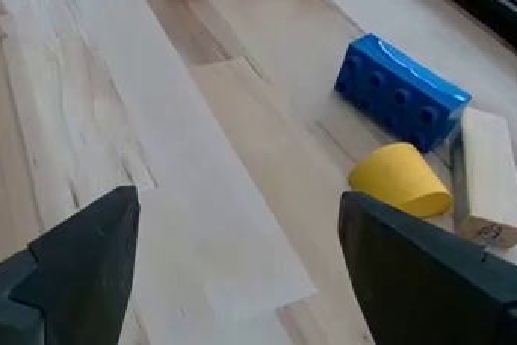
1. Would a robot that believes the blue brick at (401, 90) is further left than the tan block at (492, 171) in this view be mistaken?
Options: yes | no
no
2. If grasping right here misses the tan block at (492, 171), should the retry be further to the left or right in the camera view?
Options: right | left
right
3. Would an arrow drawn from the gripper pointing away from the blue brick at (401, 90) aim to the right or left?
Options: left | right
left
